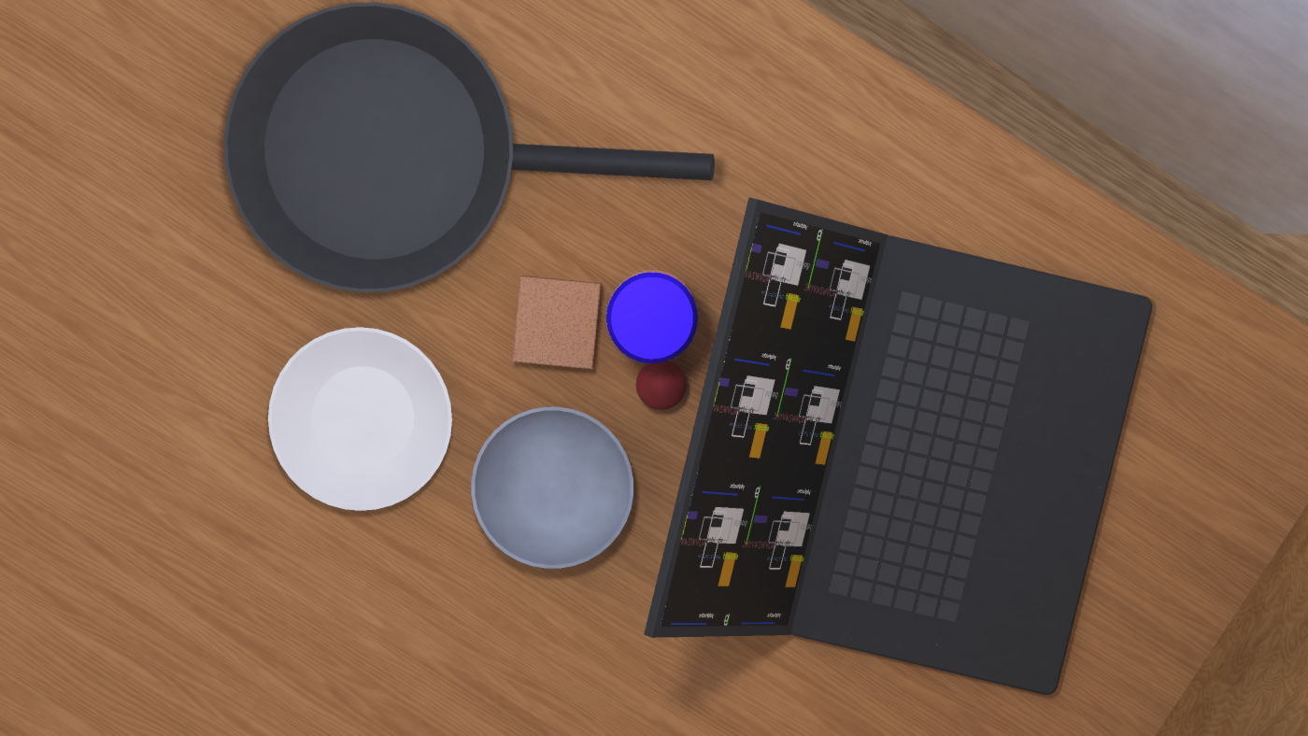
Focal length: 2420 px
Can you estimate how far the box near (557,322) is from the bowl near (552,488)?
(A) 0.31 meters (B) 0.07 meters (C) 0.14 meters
(C)
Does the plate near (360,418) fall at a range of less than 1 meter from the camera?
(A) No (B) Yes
(A)
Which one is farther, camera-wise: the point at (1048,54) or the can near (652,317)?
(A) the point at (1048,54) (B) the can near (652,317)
(A)
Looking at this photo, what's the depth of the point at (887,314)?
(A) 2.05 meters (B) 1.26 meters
(A)
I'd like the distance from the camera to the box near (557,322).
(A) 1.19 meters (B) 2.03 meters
(B)
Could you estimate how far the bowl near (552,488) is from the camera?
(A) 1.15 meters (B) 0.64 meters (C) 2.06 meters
(C)
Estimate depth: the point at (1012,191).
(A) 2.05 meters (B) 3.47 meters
(A)
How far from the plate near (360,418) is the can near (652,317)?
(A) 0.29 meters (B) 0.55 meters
(A)
